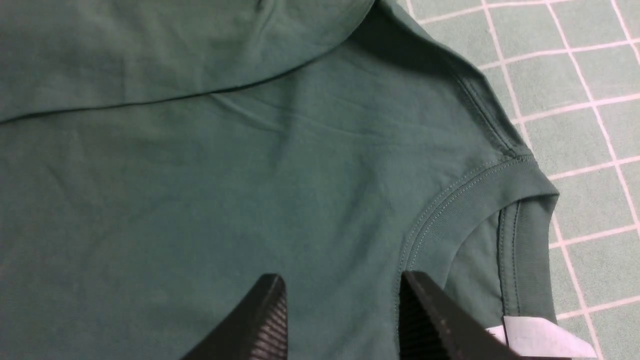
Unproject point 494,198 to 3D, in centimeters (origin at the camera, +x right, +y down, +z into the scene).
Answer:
(9.9, 0.6, 27.3)

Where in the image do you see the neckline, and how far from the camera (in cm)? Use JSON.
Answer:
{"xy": [450, 210], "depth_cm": 27.1}

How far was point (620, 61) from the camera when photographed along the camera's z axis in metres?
0.30

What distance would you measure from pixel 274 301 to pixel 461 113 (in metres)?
0.22

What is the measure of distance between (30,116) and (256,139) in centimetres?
13.5

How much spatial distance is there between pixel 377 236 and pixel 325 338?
0.06 meters

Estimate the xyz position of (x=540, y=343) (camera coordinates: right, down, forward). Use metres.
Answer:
(0.115, 0.084, 0.248)

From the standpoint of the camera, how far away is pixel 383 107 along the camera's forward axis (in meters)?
0.29

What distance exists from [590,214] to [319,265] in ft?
0.55

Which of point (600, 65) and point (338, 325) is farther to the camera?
point (600, 65)

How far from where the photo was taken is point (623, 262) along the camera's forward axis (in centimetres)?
26.9

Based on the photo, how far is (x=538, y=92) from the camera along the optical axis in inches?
11.52

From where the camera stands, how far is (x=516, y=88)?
293 mm

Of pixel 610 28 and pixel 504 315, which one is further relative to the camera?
pixel 610 28

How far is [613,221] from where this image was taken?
0.27 meters

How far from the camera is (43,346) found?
24.3 centimetres

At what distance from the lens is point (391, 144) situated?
0.920 feet
